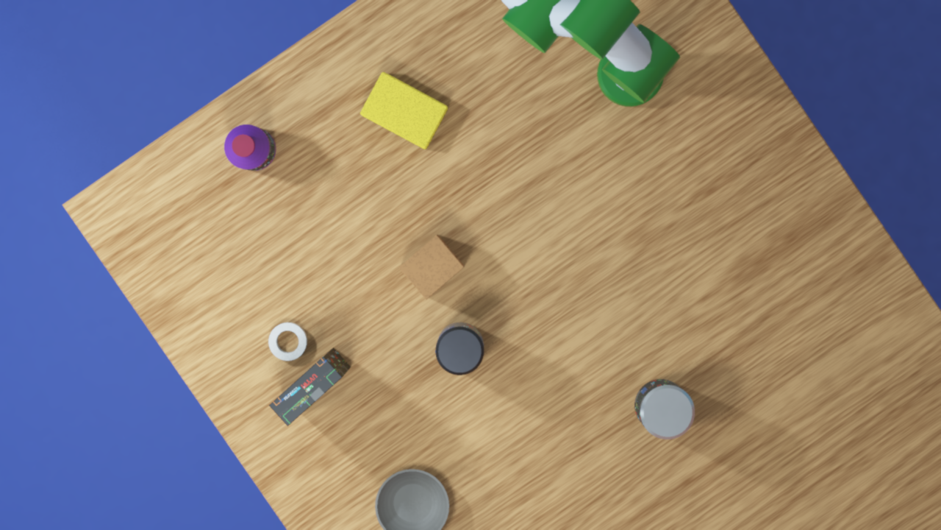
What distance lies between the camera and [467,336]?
2.705 metres

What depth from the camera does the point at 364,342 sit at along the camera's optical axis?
2828 millimetres

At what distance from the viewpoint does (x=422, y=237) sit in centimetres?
282.4

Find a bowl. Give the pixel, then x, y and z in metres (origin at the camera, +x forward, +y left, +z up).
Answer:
(412, 502), at (2.829, 0.082, -0.335)

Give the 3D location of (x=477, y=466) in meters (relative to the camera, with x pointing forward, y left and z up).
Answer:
(2.831, -0.010, -0.284)

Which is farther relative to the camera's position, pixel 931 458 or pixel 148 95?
pixel 148 95

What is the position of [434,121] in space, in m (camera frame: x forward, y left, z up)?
(2.786, 0.051, 0.199)

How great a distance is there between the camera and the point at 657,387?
272.1cm

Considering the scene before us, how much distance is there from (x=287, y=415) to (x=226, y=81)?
110.3cm

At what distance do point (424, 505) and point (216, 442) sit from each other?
34.48 inches

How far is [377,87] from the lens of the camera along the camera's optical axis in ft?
9.137

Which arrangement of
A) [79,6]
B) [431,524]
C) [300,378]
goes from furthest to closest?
[79,6] > [431,524] > [300,378]

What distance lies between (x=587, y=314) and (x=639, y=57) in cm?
42.7

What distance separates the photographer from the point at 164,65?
359.5 cm

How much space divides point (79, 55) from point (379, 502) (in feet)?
3.953

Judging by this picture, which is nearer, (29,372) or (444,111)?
(444,111)

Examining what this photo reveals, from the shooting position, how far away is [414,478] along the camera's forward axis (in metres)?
2.820

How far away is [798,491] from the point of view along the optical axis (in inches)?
111.45
